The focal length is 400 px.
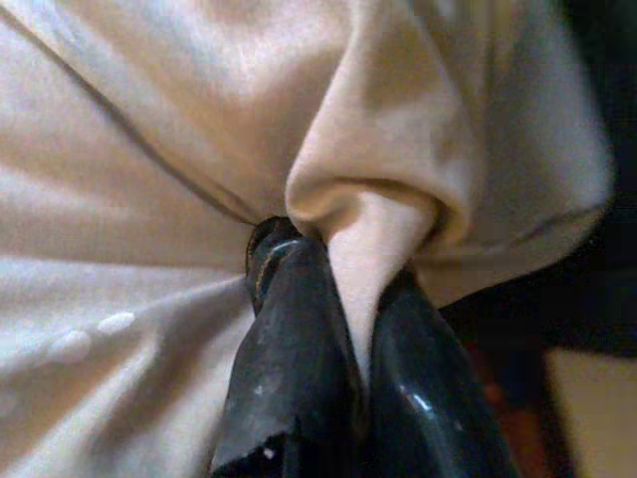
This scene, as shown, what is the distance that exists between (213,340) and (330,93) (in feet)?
0.21

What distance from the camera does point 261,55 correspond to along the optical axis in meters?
0.07

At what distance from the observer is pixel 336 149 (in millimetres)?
63

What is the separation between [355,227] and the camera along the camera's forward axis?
65mm

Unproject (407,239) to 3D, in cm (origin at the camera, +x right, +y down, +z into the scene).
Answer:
(1.4, 0.1, 6.4)

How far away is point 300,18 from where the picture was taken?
6.2 centimetres

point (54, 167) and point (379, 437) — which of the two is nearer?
point (379, 437)

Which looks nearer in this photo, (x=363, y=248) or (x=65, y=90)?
(x=363, y=248)

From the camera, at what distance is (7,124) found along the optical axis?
3.53 inches

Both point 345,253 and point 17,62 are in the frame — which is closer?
point 345,253

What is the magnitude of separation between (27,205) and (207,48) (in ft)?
0.19

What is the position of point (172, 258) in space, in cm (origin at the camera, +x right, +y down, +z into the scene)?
(-3.6, 0.6, 9.9)

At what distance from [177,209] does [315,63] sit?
0.05 meters

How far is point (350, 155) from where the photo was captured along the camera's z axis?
6.3 cm

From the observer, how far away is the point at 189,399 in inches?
3.35

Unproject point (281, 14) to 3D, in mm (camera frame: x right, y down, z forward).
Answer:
(-6, -35, 63)

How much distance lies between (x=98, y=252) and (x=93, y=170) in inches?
0.75

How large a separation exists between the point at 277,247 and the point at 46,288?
5.2 centimetres

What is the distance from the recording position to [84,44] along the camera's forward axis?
8.3 centimetres

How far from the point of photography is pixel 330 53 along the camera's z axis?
64 mm

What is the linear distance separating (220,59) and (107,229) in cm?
5.0
